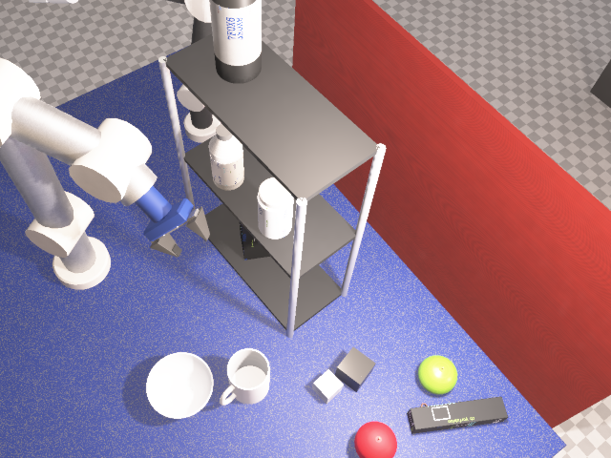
Can you estimate how far the block at [354, 369] is from the jar at [274, 209]?
I'd say 1.3 feet.

Can you estimate how far the bottle at [226, 159] is from the mug at [247, 376]?
I'd say 1.5 feet.

Can you estimate how far the spot at pixel [495, 416] is from the spot at pixel [358, 10]?
I'd say 3.6 feet.

